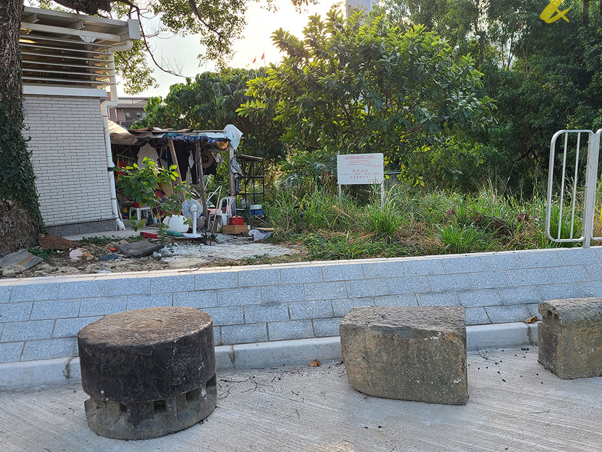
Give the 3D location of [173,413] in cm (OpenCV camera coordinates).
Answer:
(-93, 137, 378)

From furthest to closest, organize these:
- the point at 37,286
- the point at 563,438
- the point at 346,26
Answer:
the point at 346,26 > the point at 37,286 > the point at 563,438

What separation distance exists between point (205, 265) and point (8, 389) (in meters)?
2.95

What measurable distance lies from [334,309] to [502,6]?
66.0 ft

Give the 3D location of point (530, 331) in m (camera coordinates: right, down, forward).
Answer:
(2.34, 1.07, 5.21)

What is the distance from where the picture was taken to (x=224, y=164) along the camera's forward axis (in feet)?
50.5

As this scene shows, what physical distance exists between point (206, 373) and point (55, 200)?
8799 millimetres

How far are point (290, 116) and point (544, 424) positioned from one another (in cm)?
899

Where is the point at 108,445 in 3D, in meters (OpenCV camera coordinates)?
(-1.36, 1.54, 3.64)

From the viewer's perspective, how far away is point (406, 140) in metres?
10.8

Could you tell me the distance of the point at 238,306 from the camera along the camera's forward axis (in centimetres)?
533

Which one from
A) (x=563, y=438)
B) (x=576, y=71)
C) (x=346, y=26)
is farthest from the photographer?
(x=576, y=71)

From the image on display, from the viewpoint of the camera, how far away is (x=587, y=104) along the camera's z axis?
63.3ft

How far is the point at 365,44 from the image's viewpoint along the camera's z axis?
10.1m

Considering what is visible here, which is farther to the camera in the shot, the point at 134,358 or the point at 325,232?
the point at 325,232

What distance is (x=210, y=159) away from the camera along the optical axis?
55.5 feet

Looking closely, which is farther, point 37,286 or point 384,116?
point 384,116

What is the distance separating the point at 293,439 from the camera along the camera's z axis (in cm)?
361

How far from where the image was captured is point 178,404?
152 inches

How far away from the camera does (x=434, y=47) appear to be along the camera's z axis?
411 inches

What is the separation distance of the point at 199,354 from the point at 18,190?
5.80 meters

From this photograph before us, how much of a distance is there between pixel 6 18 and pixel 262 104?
16.5 feet

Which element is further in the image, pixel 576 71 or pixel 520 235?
pixel 576 71
